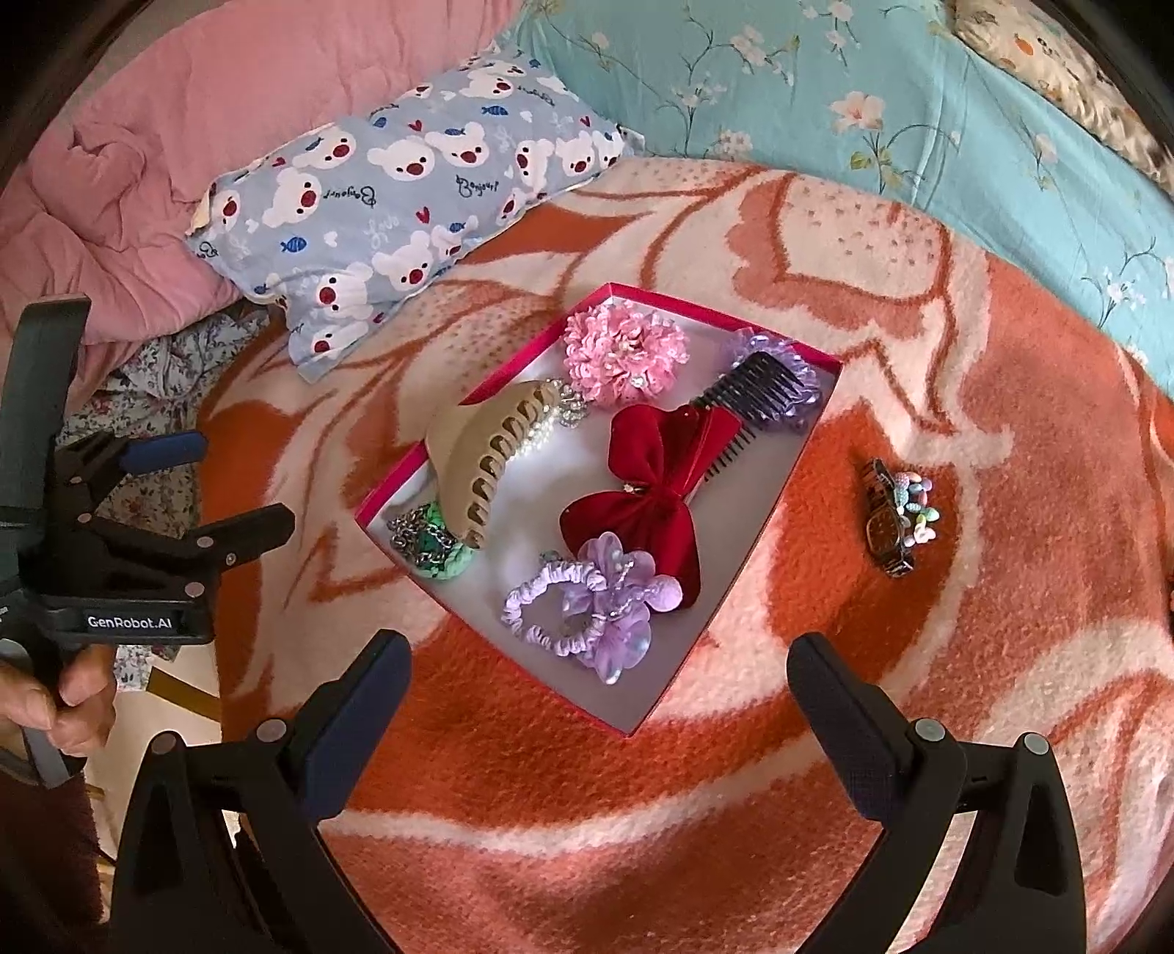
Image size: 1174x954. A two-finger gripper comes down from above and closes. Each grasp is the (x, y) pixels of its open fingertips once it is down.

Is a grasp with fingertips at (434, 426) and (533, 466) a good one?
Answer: Yes

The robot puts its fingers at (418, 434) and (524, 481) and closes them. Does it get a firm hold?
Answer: Yes

